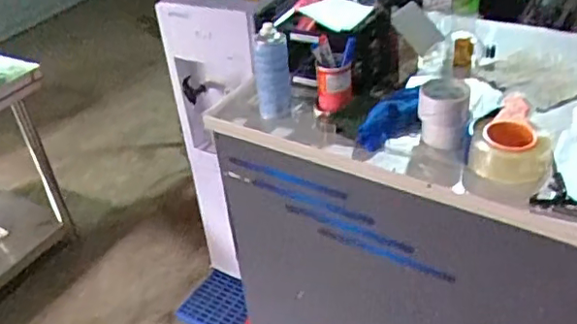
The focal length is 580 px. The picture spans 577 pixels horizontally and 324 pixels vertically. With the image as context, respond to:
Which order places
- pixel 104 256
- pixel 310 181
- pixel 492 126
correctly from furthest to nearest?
pixel 104 256 → pixel 310 181 → pixel 492 126

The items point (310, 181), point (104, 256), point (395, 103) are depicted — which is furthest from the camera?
point (104, 256)

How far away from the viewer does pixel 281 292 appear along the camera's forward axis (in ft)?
4.867

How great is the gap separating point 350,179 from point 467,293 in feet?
0.949

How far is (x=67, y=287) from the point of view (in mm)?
2211

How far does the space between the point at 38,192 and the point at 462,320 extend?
182.0cm

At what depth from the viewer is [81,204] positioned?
7.211 feet

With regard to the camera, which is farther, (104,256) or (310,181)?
(104,256)

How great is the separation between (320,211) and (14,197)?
172.5 cm

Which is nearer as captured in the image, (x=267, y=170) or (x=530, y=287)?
(x=530, y=287)

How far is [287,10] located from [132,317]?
4.260 feet

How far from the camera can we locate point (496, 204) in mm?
907

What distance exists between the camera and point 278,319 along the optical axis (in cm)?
155.8

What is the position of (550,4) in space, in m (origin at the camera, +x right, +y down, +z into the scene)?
(0.621, -0.374, 1.399)

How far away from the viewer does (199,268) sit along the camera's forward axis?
83.46 inches

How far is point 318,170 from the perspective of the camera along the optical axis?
3.645 ft

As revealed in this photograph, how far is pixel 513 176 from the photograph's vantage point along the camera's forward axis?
91.4cm

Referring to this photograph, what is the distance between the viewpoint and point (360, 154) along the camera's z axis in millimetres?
1025

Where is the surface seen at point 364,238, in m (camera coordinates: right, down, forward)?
(0.150, 0.151, 1.153)

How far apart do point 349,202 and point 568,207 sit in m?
0.376

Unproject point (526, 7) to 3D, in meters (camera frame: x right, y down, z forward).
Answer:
(0.565, -0.368, 1.401)

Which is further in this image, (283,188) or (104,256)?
(104,256)

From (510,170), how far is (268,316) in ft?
2.873
